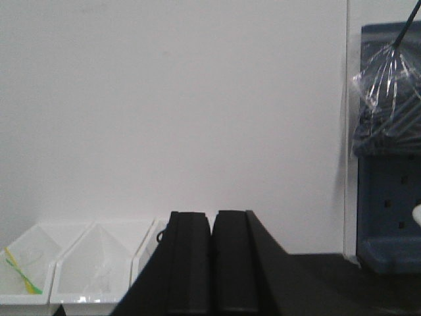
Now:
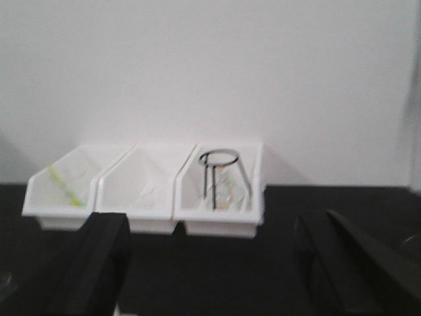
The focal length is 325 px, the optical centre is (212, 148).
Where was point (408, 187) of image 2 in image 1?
[343, 253]
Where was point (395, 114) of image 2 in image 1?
[327, 190]
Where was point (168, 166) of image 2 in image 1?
[127, 242]
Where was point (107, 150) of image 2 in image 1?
[65, 228]
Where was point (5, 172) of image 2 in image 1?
out of view
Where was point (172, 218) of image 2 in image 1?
hidden
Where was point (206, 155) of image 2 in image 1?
[162, 233]
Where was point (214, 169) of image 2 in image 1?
hidden
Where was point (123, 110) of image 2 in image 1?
[83, 189]
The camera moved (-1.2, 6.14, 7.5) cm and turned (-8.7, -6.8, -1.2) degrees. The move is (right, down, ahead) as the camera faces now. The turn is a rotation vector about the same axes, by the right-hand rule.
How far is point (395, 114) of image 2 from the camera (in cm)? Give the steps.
In image 1: (327, 190)
Lens distortion: small
Without the rotation = (327, 190) rotated by (8.7, 6.8, 1.2) degrees = (371, 144)
Shift in y = 144 − 114 = 30 px
Pixels from centre = 144 − 148 = -4 px
Depth = (focal length × move down − pixels from centre × move ahead) ÷ shift = (325 × 6.14 − (-4) × 7.5) ÷ 30 = (1995.5 − (-30)) ÷ 30 = 2025.5 ÷ 30 = 67.5 cm
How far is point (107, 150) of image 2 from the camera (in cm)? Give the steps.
In image 1: (65, 228)
Lens distortion: small
Without the rotation = (65, 228) rotated by (8.7, 6.8, 1.2) degrees = (111, 172)
Shift in y = 172 − 150 = 22 px
Pixels from centre = 172 − 148 = 24 px
Depth = (focal length × move down − pixels from centre × move ahead) ÷ shift = (325 × 6.14 − 24 × 7.5) ÷ 22 = (1995.5 − 180) ÷ 22 = 1815.5 ÷ 22 = 82.5 cm
